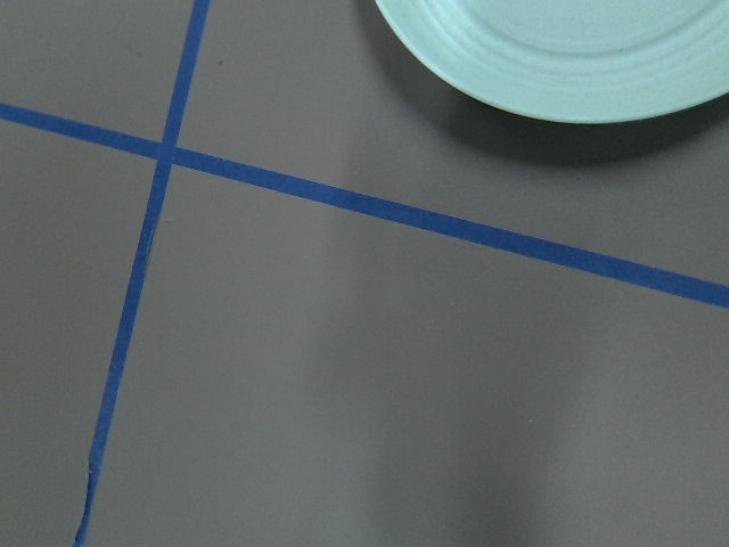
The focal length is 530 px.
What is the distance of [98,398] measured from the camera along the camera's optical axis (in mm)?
328

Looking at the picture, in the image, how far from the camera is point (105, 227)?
32.3cm

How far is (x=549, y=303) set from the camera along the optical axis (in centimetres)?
26.6

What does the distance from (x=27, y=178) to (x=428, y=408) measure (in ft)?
0.943

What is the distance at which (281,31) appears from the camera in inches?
11.52

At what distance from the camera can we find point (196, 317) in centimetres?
31.1

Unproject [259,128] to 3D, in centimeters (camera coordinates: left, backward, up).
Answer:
(6.0, -29.8, 8.1)

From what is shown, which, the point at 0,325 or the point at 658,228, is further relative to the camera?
the point at 0,325

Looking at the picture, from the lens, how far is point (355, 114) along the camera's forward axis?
0.285 metres

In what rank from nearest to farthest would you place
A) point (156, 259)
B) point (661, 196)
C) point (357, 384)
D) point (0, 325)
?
point (661, 196) → point (357, 384) → point (156, 259) → point (0, 325)

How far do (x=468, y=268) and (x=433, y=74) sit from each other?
0.337 feet

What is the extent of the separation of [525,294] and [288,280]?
129 millimetres

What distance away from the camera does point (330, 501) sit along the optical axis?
29.6 cm

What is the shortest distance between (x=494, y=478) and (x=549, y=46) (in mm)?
219

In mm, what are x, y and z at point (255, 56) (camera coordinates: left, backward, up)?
(61, -297, 122)

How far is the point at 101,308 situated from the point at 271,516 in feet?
0.535

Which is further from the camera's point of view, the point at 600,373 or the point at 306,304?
the point at 306,304

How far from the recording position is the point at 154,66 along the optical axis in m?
0.311

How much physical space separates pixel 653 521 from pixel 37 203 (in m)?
0.396

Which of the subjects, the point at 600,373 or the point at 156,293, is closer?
the point at 600,373

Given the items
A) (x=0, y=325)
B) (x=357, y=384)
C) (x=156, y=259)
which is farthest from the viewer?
(x=0, y=325)

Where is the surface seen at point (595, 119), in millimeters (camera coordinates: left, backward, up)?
(-102, -231, 67)

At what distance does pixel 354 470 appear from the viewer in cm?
29.3
